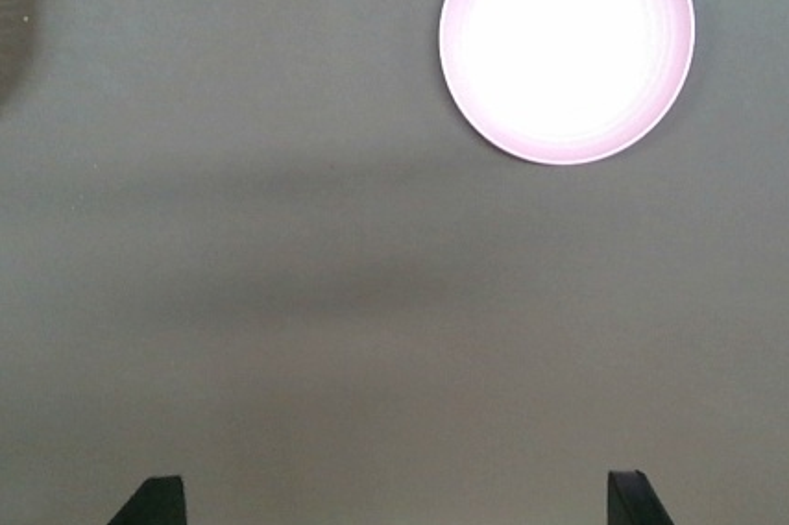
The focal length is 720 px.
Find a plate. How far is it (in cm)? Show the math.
Position in the image: (570, 10)
Endpoints: (440, 34), (693, 34)
Size in pixels = 693 - 440 = 253 px
Real size ≈ 19.8 cm
Depth = focal length * real size / size in pixels = 720 * 19.8 / 253 = 56.3 cm
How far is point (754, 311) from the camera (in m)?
0.62
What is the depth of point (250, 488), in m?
0.70
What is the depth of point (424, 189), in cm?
61.7
